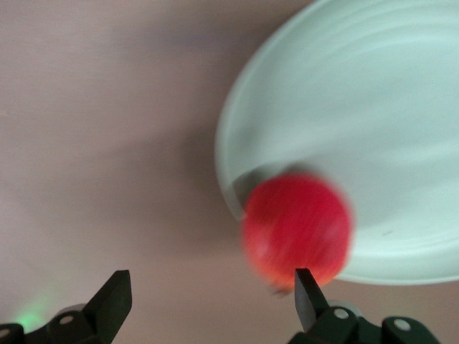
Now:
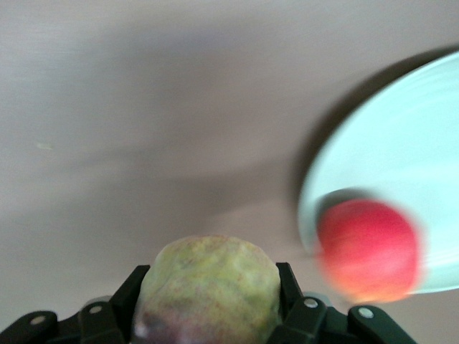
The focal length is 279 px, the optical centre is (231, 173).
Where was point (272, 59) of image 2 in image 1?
[164, 12]
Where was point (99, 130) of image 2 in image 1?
[34, 93]
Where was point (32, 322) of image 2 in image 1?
on the gripper
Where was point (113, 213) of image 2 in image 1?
[69, 174]
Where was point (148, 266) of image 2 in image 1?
on the gripper
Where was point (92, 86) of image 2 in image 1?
[15, 49]
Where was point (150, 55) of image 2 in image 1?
[52, 15]
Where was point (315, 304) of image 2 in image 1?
on the gripper
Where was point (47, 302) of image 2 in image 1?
[44, 250]
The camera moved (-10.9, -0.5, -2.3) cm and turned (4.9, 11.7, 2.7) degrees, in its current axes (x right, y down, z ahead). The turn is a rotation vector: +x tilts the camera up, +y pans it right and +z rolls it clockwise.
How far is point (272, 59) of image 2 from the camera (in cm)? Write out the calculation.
Same point in image 1: (164, 12)
Lens distortion: small
Without the rotation = (164, 12) rotated by (-4.9, -11.7, -2.7) degrees = (97, 37)
Parallax in x = 97 - 272 = -175 px
Pixels from centre = 97 - 231 = -134 px
Depth = (focal length × move right - pixels from centre × move ahead) / parallax = (279 × (-10.9) - (-134) × (-2.3)) / (-175) = (-3041.1 - 308.2) / (-175) = -3349.3 / (-175) = 19.1 cm
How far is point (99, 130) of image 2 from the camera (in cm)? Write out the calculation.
Same point in image 1: (34, 93)
Lens distortion: small
Without the rotation = (34, 93) rotated by (-4.9, -11.7, -2.7) degrees = (-65, 118)
Parallax in x = -65 - 99 = -164 px
Pixels from centre = -65 - 231 = -296 px
Depth = (focal length × move right - pixels from centre × move ahead) / parallax = (279 × (-10.9) - (-296) × (-2.3)) / (-164) = (-3041.1 - 680.8) / (-164) = -3721.9 / (-164) = 22.7 cm
